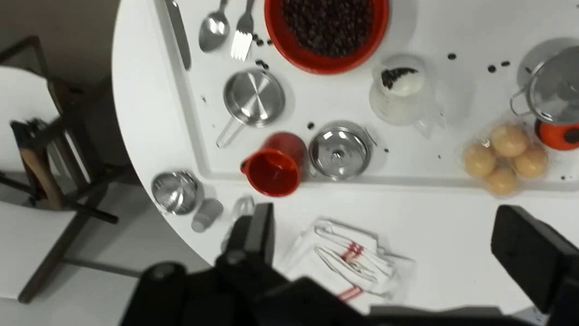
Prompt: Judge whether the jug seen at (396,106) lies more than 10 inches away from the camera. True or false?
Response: True.

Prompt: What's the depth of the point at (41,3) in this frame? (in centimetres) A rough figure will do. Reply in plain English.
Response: From where the picture was taken, the point at (41,3) is about 166 centimetres away.

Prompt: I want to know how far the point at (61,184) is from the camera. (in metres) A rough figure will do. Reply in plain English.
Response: The point at (61,184) has a depth from the camera of 1.36 metres.

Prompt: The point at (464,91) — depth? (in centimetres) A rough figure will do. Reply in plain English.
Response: Measured from the camera, the point at (464,91) is 58 centimetres away.

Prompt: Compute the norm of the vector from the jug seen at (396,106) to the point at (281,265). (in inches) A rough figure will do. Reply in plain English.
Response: The straight-line distance between the jug seen at (396,106) and the point at (281,265) is 16 inches.

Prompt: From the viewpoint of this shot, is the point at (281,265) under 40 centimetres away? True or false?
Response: False.

